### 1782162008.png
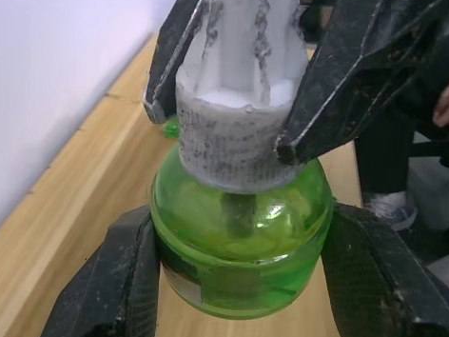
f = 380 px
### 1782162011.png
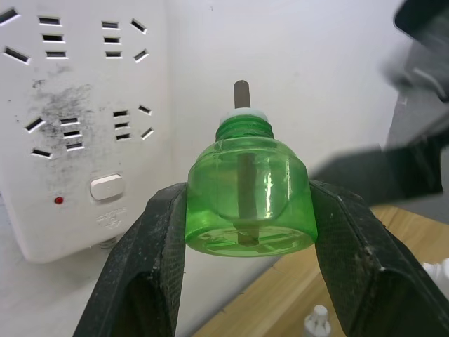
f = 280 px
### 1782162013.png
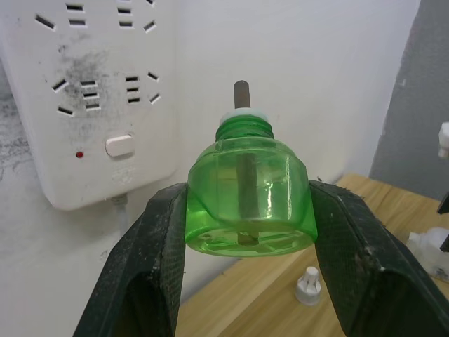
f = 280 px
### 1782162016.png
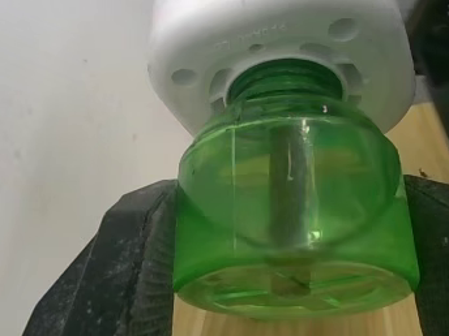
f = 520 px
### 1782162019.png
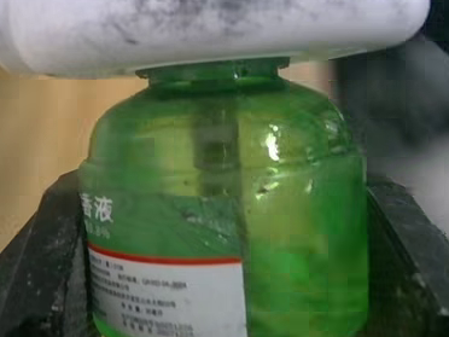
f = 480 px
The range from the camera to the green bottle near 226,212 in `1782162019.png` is 6.0 cm.
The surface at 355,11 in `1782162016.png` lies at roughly 8.7 cm from the camera.
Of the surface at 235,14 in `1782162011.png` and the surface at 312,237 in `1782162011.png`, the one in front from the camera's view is the surface at 312,237 in `1782162011.png`.
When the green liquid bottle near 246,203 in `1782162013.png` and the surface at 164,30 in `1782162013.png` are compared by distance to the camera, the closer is the green liquid bottle near 246,203 in `1782162013.png`.
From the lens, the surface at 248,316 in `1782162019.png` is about 6.2 cm away.
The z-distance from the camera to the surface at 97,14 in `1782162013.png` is 14.4 cm.
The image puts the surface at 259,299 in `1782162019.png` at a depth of 6.2 cm.
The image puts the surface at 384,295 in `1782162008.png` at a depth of 6.2 cm.
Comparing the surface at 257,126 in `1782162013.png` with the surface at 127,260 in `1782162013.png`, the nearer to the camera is the surface at 127,260 in `1782162013.png`.
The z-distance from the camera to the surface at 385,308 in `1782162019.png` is 7.0 cm.
